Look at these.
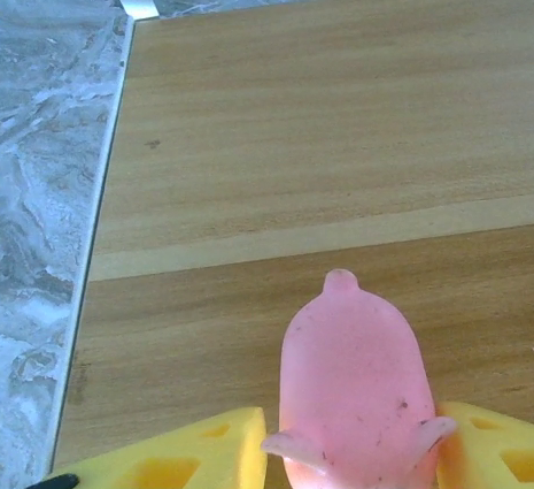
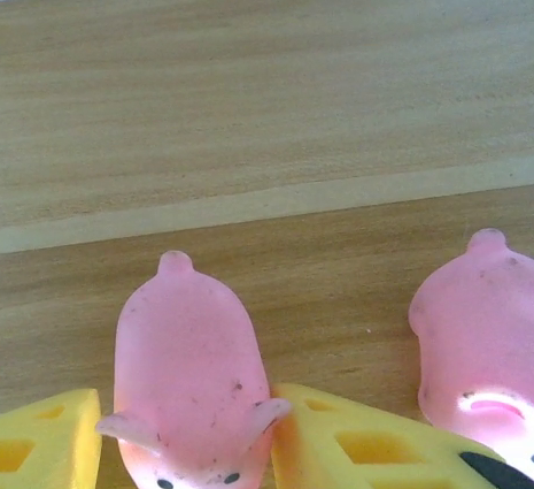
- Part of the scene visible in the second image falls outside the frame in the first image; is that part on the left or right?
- Right
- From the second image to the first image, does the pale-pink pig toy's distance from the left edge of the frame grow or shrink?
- Grow
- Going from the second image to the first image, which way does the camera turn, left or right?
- Left
